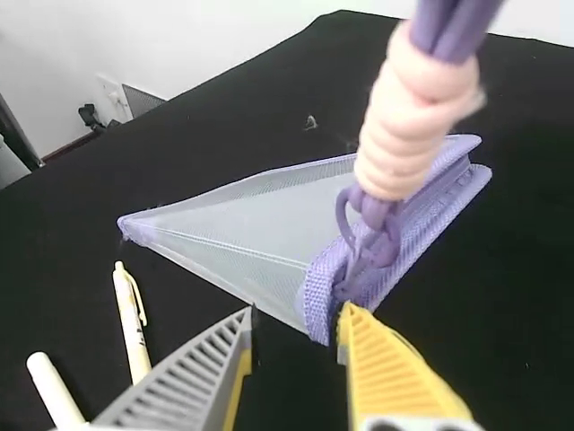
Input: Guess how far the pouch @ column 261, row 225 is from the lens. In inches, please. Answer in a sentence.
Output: Relative to the camera, the pouch @ column 261, row 225 sits at a depth of 10.4 inches.
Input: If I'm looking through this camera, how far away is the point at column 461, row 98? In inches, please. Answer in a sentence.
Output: The camera sees the point at column 461, row 98 at a depth of 3.0 inches.
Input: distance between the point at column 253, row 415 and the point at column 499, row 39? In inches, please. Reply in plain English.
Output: Straight-line distance, the point at column 253, row 415 to the point at column 499, row 39: 18.0 inches.
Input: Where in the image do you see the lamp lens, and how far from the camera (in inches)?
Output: No lamp lens in view, so I can't say.
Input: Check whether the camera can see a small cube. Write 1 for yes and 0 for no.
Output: 0
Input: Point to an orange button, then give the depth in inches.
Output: I don't see the orange button anywhere in the frame.
